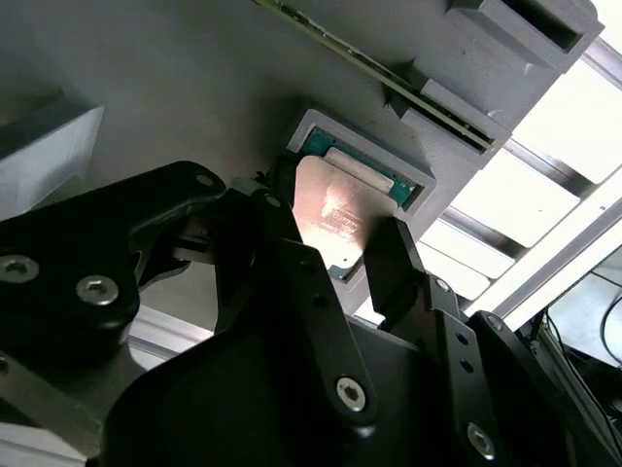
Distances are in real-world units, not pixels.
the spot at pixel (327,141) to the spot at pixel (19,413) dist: 113 mm
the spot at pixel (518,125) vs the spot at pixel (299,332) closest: the spot at pixel (299,332)
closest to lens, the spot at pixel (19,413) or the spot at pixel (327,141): the spot at pixel (19,413)
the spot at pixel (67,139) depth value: 134 mm
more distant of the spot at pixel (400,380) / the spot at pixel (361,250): the spot at pixel (361,250)
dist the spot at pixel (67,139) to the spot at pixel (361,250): 116 mm
